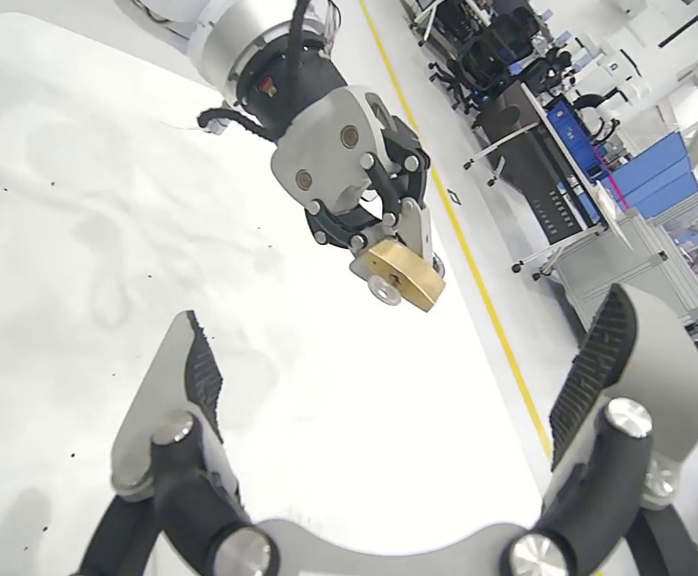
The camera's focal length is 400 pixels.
how far is the silver keyhole @ (386, 290) from the point at (96, 446) in real life
Use meters. Number only. -> 0.211
Which one is closer to the lens, the point at (462, 152) or the point at (229, 29), in this image? -> point at (229, 29)
Give the depth of the point at (96, 446) relative to the camera. Use meters. Number only. -> 0.256
Give me the depth of the silver keyhole @ (386, 290). Use meters. Number only. -> 0.236
